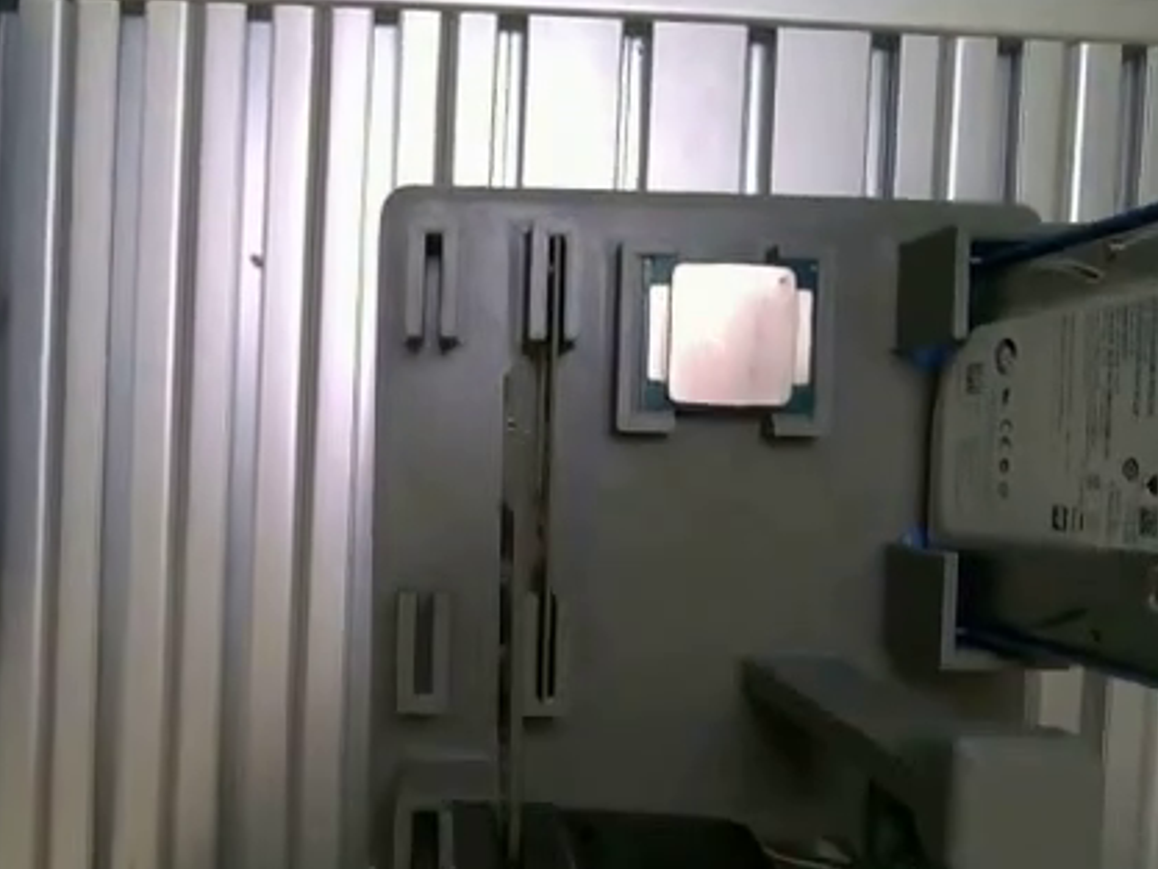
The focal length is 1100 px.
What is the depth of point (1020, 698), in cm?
34.5
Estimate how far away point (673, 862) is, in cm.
29.2
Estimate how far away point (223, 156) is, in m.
0.348
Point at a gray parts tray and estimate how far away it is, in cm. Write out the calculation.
Pixel: (717, 537)
Edges: (376, 511), (917, 523)
Size in pixels = sqrt((917 - 376)^2 + (523 - 511)^2) = 541 px
Actual size: about 16.9 cm
Distance from the camera = focal length * actual size / size in pixels = 1100 * 16.9 / 541 = 34.4 cm
